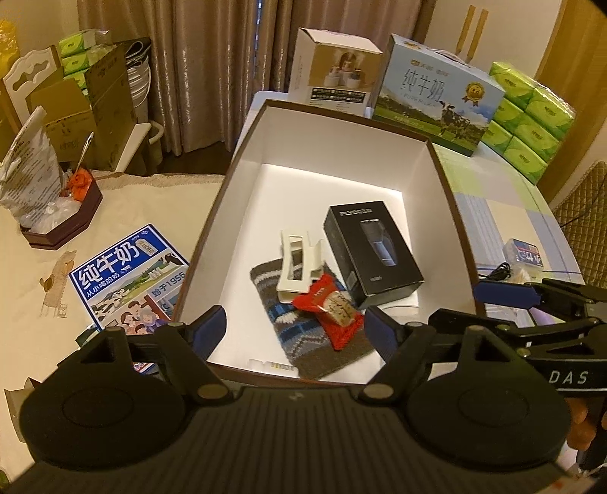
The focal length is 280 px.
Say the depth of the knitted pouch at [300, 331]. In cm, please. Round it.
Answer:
26 centimeters.
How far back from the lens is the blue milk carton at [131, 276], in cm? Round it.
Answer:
46 centimeters.
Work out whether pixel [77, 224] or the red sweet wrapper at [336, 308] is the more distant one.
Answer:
Pixel [77, 224].
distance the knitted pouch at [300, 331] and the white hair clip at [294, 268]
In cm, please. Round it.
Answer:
6 centimeters.
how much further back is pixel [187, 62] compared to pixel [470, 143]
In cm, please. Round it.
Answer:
60 centimeters.
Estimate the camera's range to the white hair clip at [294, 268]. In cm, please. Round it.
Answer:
29 centimeters.
